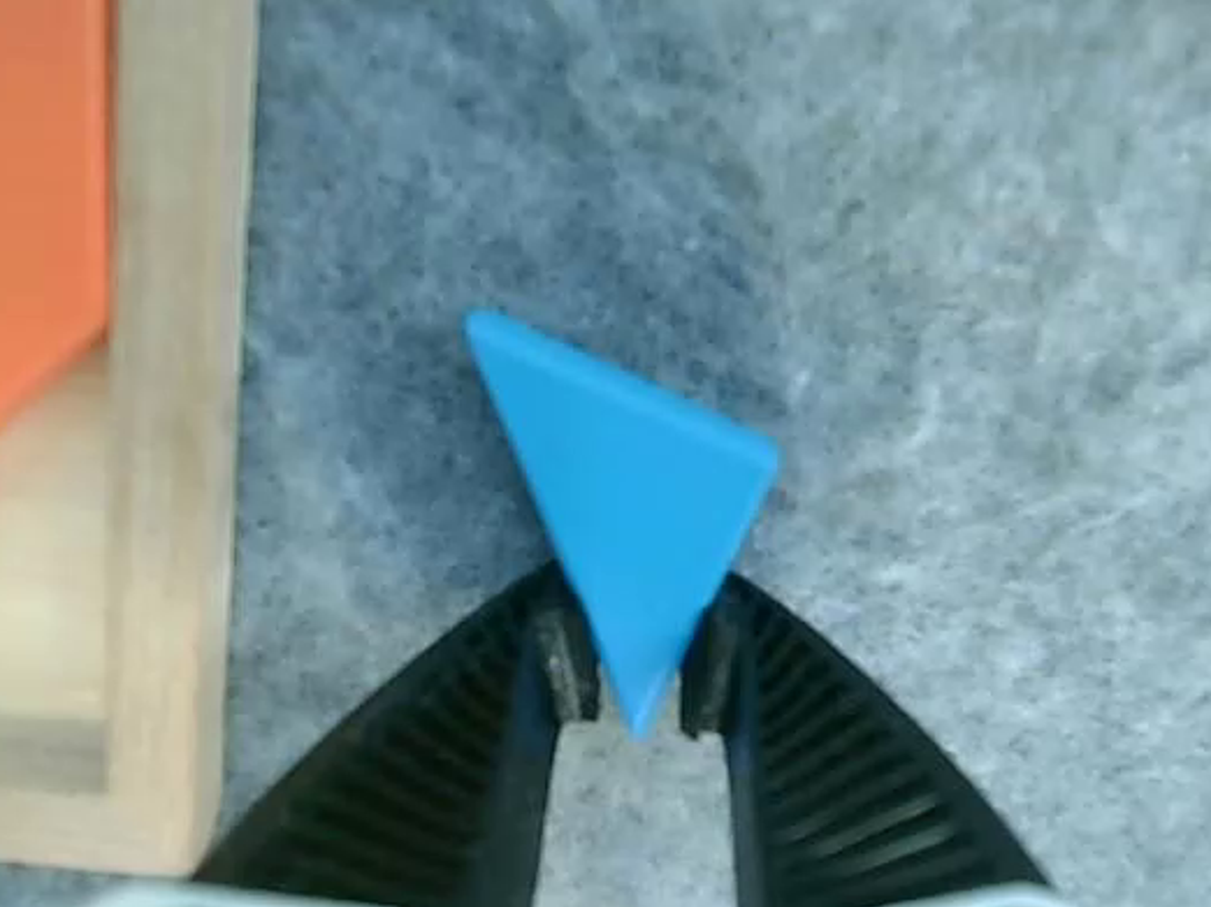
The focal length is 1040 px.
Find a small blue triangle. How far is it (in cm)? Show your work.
Pixel: (646, 485)
Endpoints: (548, 528), (764, 437)
Span in the image = √((764 - 548)² + (528 - 437)²) = 234 px
Actual span ≈ 2.4 cm
Distance from the camera = focal length × actual span / span in the image = 1040 × 2.4 / 234 = 10.7 cm
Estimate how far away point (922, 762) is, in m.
0.09
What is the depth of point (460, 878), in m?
0.08
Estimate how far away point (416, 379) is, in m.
0.11
